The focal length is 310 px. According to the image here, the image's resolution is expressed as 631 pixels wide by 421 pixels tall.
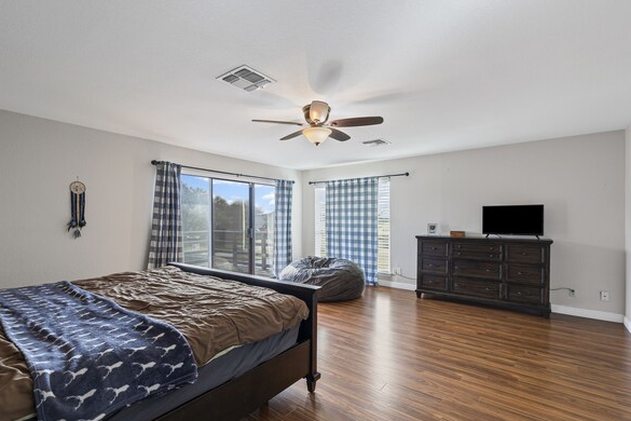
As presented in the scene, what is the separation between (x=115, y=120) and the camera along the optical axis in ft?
11.5

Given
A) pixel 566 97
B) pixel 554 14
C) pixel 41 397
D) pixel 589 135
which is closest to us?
pixel 41 397

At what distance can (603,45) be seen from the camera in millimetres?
2126

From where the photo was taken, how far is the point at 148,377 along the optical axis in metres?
1.35

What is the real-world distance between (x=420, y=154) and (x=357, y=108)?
2.80 meters

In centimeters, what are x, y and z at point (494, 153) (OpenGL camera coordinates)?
(275, 87, -496)

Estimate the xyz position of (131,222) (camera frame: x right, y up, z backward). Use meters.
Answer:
(-2.48, -0.17, -4.12)

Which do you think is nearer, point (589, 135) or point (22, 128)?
point (22, 128)

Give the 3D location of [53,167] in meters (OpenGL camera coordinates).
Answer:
(-2.97, 0.48, -3.46)

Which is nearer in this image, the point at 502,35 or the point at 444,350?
the point at 502,35

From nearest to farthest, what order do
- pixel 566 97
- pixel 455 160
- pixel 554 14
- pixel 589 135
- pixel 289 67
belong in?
1. pixel 554 14
2. pixel 289 67
3. pixel 566 97
4. pixel 589 135
5. pixel 455 160

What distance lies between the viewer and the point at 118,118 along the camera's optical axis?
11.2ft

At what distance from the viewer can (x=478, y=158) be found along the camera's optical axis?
5.09m

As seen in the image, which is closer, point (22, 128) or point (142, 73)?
point (142, 73)

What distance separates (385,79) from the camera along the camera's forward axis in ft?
8.34

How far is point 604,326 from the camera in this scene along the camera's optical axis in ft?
12.8

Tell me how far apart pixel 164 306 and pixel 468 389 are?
233 cm

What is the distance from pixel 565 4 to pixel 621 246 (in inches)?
149

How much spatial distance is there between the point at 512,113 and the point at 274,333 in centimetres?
330

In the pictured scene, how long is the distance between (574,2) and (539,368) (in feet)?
8.99

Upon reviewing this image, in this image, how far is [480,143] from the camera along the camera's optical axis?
473cm

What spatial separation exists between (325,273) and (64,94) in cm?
390

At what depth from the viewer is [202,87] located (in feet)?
8.77
